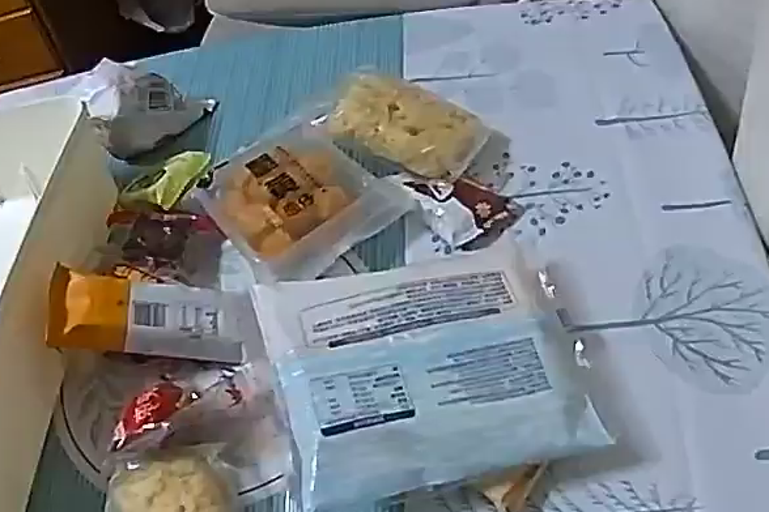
With the camera unmoved, the horizontal direction the orange bar must move in to be centred is right.
In this photo, the way the orange bar must go, left or right, to reach the large pale-blue pack is right.
The orange bar is the target; the vertical direction the large pale-blue pack needs to travel in the image is up.
